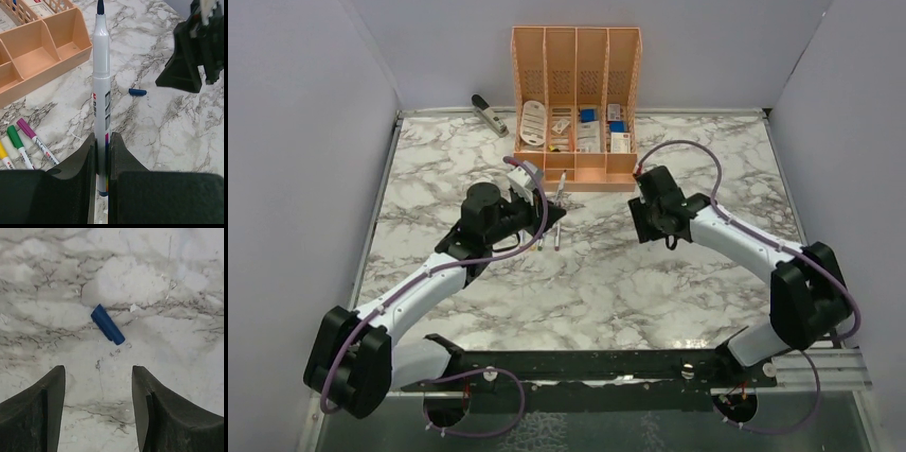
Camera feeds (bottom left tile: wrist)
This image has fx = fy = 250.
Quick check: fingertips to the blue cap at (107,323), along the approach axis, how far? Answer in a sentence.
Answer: Along the gripper's pointing direction, the blue cap at (107,323) lies ahead of the fingertips by 7.5 centimetres.
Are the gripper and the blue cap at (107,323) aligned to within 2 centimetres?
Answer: no
